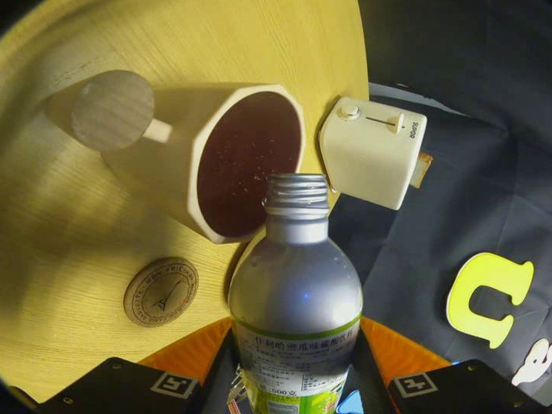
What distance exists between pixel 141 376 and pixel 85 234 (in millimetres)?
116

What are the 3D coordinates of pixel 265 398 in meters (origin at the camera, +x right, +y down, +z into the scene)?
(-0.009, 0.117, 0.097)

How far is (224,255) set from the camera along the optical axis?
27.4 centimetres

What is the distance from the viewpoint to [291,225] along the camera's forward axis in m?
0.10

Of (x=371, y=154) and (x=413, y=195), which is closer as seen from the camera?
(x=371, y=154)

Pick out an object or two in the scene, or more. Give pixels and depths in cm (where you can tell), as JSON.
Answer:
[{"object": "round wooden coaster", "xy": [161, 292], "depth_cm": 19.9}, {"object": "cream toaster", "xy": [374, 151], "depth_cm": 34.4}, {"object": "wooden table", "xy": [54, 188]}, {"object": "silver bottle", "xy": [294, 288], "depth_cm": 8.9}, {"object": "peg", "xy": [113, 109]}, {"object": "cream cup", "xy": [231, 164], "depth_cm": 15.7}]

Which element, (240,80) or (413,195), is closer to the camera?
(240,80)

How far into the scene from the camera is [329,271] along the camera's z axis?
9.4 cm

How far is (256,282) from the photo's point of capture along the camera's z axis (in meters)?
0.09

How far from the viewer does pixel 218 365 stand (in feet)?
0.28

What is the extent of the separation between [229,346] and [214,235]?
2.59 inches

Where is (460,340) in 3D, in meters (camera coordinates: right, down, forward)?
(0.494, 0.412, 0.450)

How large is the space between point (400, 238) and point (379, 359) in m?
0.61

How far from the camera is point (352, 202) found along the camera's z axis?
69.0 cm

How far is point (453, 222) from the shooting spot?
58.6 cm

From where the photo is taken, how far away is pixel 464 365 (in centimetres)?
5.7

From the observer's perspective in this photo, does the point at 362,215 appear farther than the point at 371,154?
Yes

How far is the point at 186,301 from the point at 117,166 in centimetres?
17.8
